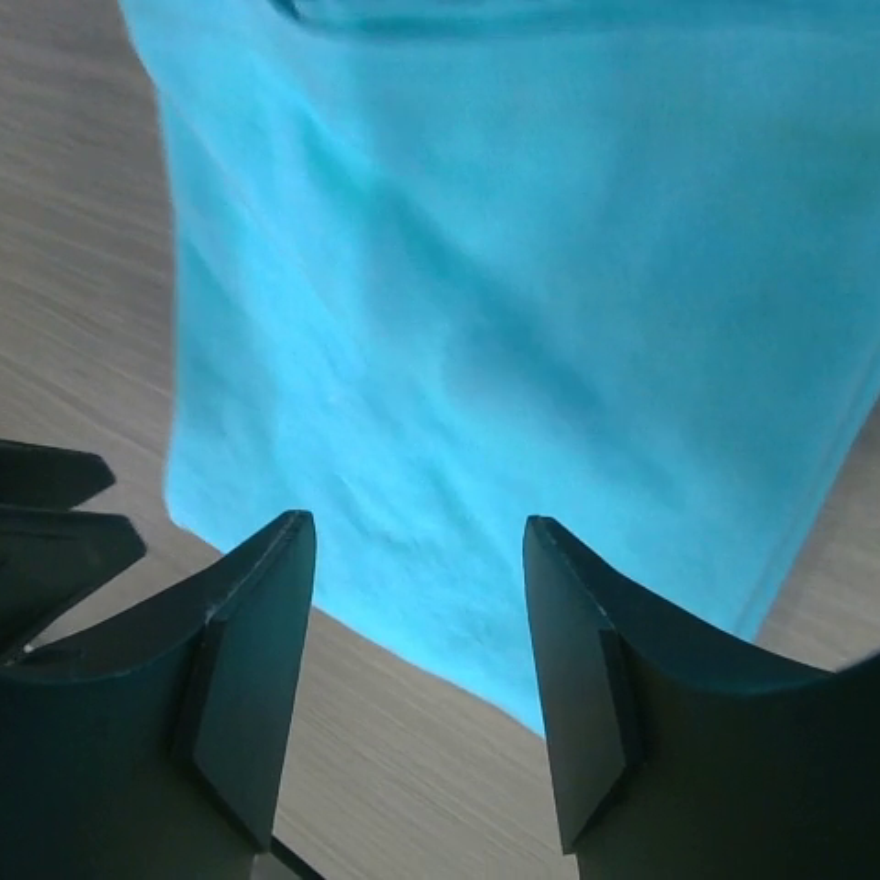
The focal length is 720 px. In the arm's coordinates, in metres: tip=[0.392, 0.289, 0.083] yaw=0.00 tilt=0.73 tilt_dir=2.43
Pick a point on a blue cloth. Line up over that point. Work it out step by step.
Blue cloth: pixel (591, 264)
Going straight down, the gripper lands at: (531, 439)
Error right in the picture ≈ 0.011 m
Error up in the picture ≈ 0.047 m
Picture right, in the arm's axes = (cos(yaw), sin(yaw)) = (cos(0.00), sin(0.00)) = (1.000, 0.000)
Picture up, in the arm's axes = (-sin(yaw), cos(yaw)) = (0.000, 1.000)
Move = error right · picture right + error up · picture up = 0.011 · (1.000, 0.000) + 0.047 · (0.000, 1.000) = (0.011, 0.047) m
Target = tip + move = (0.392, 0.289) + (0.011, 0.047) = (0.403, 0.336) m
Distance to move = √(0.011² + 0.047²) = 0.048 m
Lined up before moving (within 0.02 m)? 0.048 ≥ 0.02, so no
